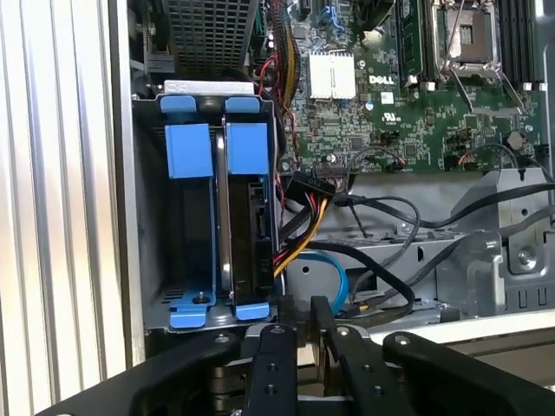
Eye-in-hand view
Between the disk at 246,224 and the surface at 115,252, the one more in the foreground is the disk at 246,224.
Between the surface at 487,35 and the surface at 323,193, the one more in the foreground is the surface at 323,193.
Between the surface at 81,22 and the surface at 146,20, the one more in the foreground is the surface at 146,20.
Between the surface at 268,214 and the surface at 51,20, the one more in the foreground is the surface at 268,214.
Measured in 3D, the distance from the disk at 246,224 to the surface at 51,20 is 28.6 cm.
Taking depth into account, the surface at 81,22 and the surface at 146,20 are 18.2 cm apart.
